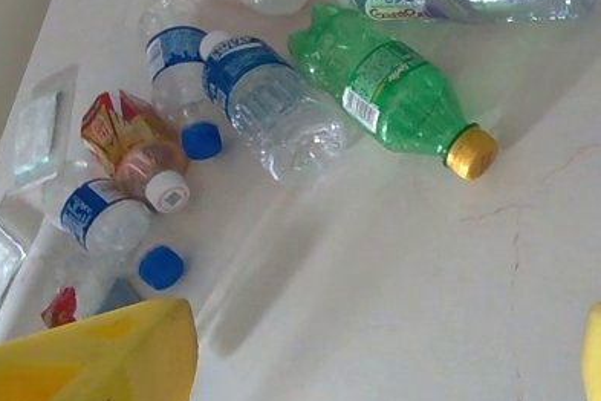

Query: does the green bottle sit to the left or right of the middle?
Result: right
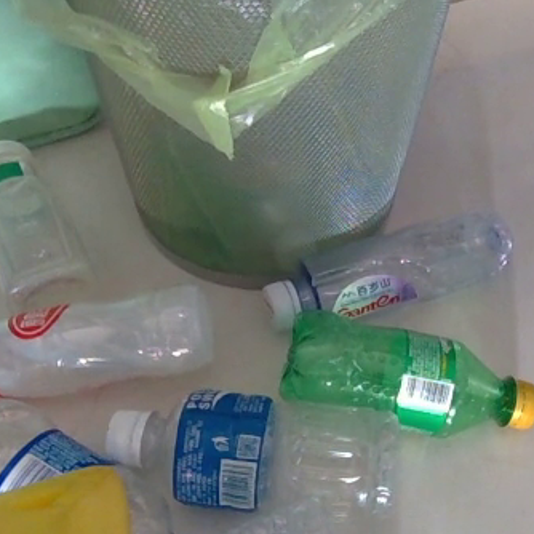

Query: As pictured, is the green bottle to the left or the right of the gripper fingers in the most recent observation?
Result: right
